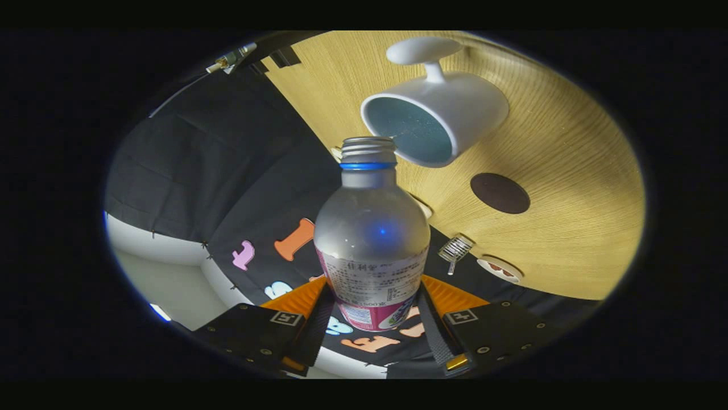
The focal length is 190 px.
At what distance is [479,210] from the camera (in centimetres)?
25.3

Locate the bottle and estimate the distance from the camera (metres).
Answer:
[371, 233], 0.080 metres

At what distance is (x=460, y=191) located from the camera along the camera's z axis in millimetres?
251

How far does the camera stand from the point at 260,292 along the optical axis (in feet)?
2.306

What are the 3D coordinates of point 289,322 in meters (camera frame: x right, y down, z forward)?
(-0.037, 0.058, 0.067)

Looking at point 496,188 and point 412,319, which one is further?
point 412,319

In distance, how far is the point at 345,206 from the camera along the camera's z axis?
0.282 ft

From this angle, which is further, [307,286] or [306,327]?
[307,286]

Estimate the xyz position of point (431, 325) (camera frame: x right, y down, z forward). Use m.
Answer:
(0.034, 0.070, 0.079)

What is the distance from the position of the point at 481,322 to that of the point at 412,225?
0.210ft

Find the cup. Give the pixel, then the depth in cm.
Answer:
[455, 111], 7.0 cm

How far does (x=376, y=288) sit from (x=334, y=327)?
79.9 cm

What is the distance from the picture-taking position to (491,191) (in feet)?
0.629

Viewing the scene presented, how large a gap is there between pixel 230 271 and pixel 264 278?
0.248m

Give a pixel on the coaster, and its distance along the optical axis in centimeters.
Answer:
(500,193), 17.9 centimeters

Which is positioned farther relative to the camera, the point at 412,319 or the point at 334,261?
the point at 412,319

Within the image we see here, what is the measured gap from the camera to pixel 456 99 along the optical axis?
0.070m

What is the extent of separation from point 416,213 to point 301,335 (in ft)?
0.288

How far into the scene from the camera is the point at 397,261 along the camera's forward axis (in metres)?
0.082

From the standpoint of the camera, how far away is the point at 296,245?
2.279 feet
